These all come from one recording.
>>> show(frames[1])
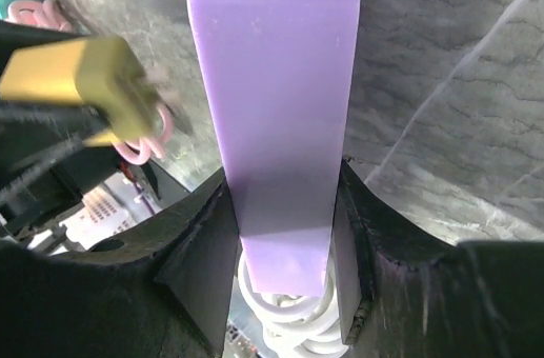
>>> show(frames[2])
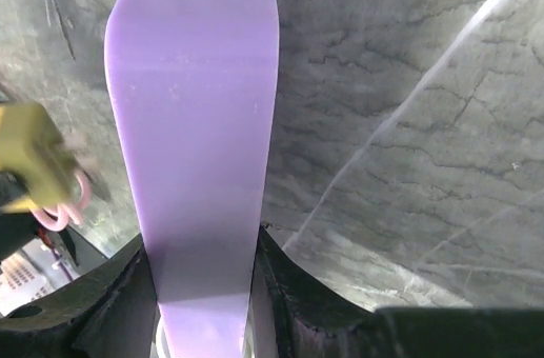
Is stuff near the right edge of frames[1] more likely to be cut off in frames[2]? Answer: no
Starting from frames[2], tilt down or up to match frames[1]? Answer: down
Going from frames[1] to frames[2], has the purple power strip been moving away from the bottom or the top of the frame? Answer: the top
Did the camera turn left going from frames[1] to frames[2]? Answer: no
